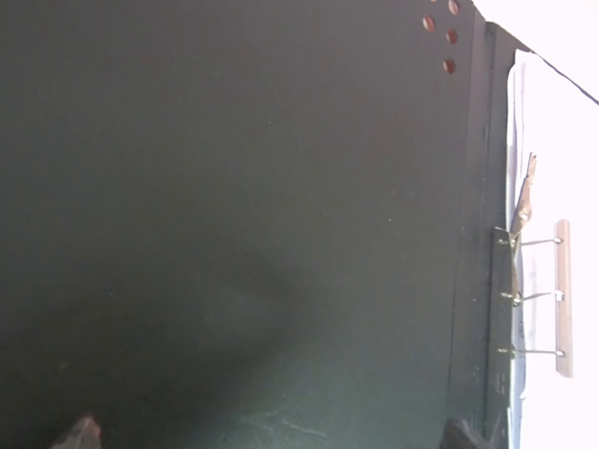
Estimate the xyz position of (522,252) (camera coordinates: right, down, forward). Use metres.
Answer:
(0.101, 0.012, 0.174)

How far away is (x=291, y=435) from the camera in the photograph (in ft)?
0.362

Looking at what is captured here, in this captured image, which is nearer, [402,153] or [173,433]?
[173,433]

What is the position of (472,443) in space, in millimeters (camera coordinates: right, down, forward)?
(39, 47, 84)

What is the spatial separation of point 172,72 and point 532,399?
0.195 metres

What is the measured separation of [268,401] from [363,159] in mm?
85

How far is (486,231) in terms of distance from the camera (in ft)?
0.552

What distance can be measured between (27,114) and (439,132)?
14.7 cm

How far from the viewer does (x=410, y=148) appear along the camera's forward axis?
5.88 inches

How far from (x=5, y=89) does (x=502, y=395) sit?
0.205 metres

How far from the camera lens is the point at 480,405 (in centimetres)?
15.7

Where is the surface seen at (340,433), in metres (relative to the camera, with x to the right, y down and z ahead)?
(0.013, 0.066, 0.120)

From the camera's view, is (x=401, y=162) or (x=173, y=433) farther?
(x=401, y=162)

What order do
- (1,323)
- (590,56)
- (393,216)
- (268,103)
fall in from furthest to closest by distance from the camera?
(590,56) → (393,216) → (268,103) → (1,323)

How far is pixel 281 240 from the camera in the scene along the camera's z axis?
11.5cm

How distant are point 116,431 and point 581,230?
23.4 cm

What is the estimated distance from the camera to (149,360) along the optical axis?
0.300ft

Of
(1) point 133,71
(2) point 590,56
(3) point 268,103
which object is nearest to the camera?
(1) point 133,71

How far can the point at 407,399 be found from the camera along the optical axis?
13.6 centimetres

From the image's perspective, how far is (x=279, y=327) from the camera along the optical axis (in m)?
0.112

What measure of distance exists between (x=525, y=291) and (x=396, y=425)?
8.8 centimetres

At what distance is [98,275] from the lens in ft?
0.286

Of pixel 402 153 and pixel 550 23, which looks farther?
pixel 550 23
